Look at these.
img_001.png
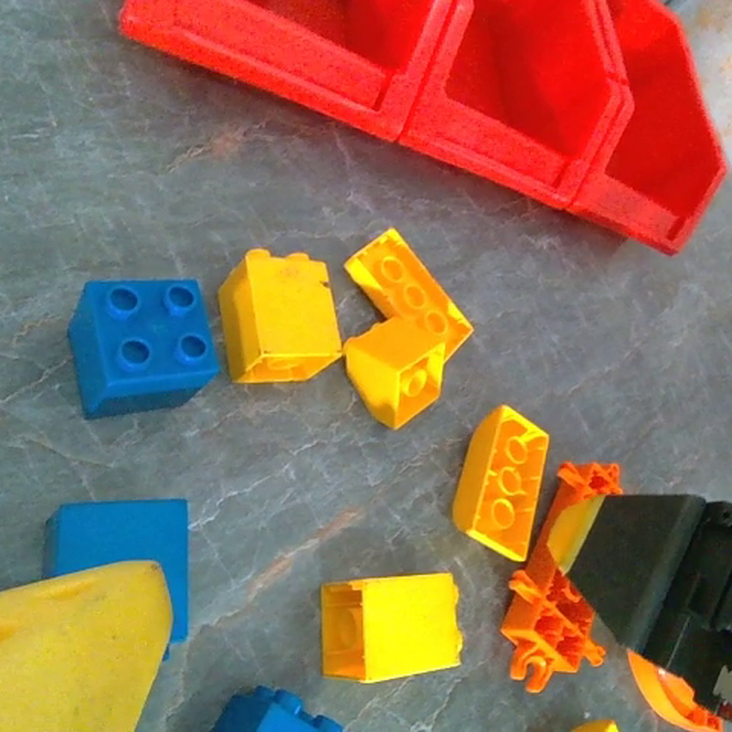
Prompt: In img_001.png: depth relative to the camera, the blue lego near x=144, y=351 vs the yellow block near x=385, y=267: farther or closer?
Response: Closer.

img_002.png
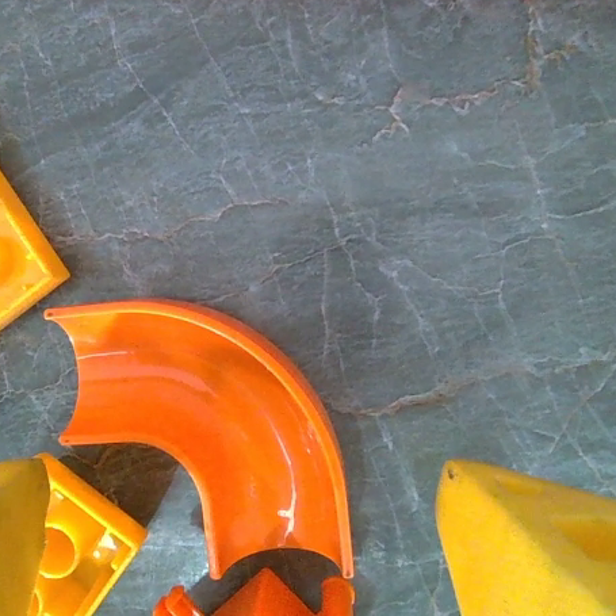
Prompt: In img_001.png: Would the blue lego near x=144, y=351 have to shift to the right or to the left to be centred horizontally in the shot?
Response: Right.

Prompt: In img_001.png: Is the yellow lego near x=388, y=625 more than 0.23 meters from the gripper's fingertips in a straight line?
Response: No.

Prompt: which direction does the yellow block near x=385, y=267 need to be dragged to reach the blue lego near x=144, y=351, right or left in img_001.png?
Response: Left.

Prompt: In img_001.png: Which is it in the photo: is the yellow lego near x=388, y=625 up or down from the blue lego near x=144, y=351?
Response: Down.

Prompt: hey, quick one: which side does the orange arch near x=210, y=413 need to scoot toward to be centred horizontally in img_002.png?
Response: Right.

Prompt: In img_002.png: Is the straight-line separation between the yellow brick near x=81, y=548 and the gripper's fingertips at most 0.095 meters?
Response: Yes.

